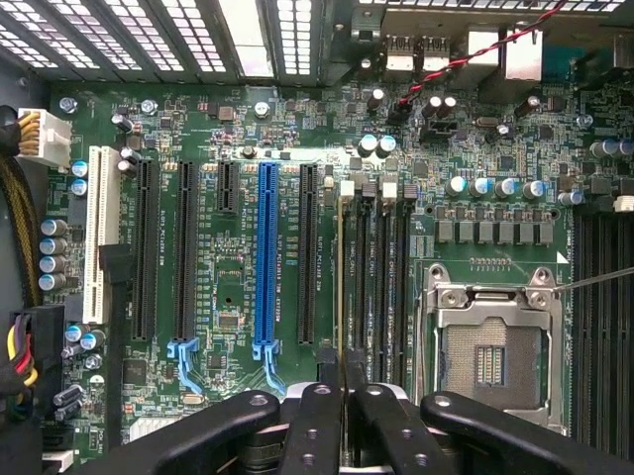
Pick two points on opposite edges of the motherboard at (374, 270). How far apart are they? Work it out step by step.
True size ~ 27.1 cm
Endpoints: (52, 272), (577, 270)
Size in the image = sqrt((577 - 52)**2 + (272 - 270)**2) = 525 px
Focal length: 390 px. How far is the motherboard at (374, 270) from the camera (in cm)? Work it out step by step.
Distance = focal length * true size / size in the image = 390 * 27.1 / 525 = 20.1 cm
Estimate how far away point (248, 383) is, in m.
0.20
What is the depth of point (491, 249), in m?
0.20
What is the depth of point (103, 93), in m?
0.20
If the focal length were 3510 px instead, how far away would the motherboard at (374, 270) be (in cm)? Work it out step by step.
Distance = focal length * true size / size in the image = 3510 * 27.1 / 525 = 181.2 cm
